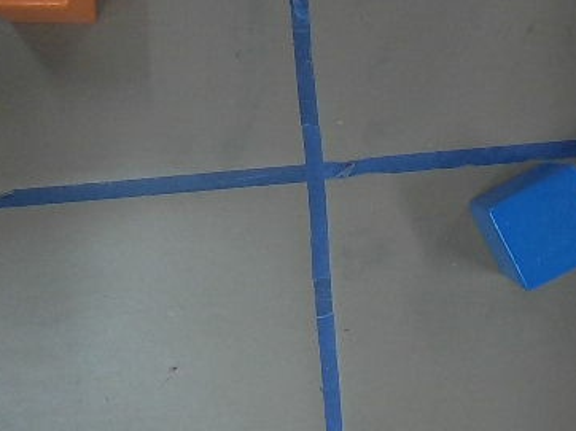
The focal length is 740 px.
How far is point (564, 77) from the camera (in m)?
0.405
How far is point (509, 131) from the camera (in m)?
0.411
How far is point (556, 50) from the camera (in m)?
0.402
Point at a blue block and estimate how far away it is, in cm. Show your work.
Location: (540, 223)
Endpoints: (517, 177), (565, 272)
Size in pixels = √((565 - 517)² + (272 - 177)²) = 106 px
Actual size ≈ 5.6 cm
Depth = focal length · actual size / size in pixels = 740 · 5.6 / 106 = 39.1 cm
